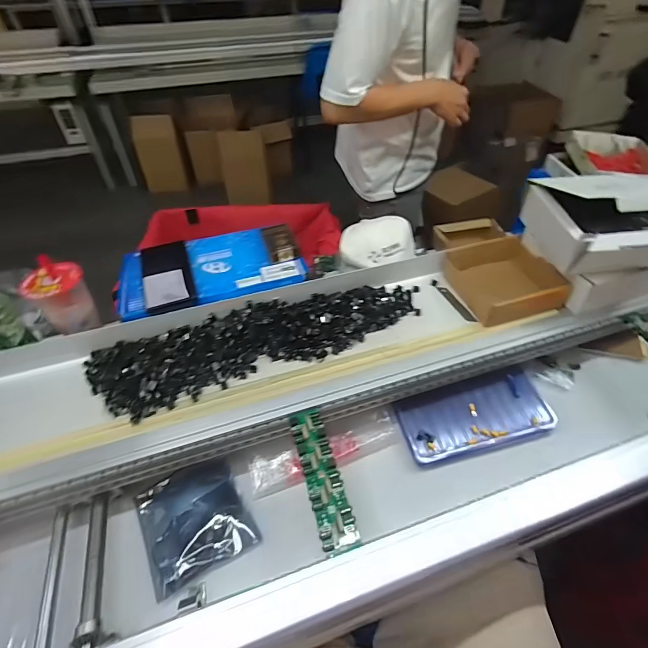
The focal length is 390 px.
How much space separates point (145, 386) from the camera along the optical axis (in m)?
0.55

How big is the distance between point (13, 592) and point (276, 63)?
2.45 m

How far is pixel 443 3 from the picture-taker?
0.73 metres

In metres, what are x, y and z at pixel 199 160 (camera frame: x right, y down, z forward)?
(-0.664, -0.874, 2.103)

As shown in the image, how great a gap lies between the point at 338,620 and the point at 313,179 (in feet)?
7.84

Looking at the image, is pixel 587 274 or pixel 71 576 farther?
pixel 587 274

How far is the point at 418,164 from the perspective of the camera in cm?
101.8

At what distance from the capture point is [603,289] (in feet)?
2.08

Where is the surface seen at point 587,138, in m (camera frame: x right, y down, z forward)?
(0.592, -0.418, 0.849)

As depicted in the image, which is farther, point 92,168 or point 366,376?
point 92,168

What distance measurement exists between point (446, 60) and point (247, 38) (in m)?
1.80

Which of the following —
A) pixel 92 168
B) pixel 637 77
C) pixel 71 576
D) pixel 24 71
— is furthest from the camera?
pixel 92 168

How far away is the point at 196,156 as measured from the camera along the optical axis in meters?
2.10

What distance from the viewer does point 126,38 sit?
2.12 m

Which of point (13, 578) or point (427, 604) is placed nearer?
point (13, 578)

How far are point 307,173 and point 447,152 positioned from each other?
3.166ft

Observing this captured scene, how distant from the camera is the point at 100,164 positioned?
2.18 meters

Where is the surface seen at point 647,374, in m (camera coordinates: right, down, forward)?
(0.589, 0.092, 0.698)

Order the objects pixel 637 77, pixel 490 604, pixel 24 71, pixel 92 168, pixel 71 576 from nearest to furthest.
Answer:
pixel 71 576, pixel 490 604, pixel 637 77, pixel 24 71, pixel 92 168

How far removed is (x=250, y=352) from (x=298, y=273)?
15.6 cm

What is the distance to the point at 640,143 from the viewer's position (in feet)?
2.71

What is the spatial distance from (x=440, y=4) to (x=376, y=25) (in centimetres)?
16.1

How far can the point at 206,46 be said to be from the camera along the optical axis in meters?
2.23
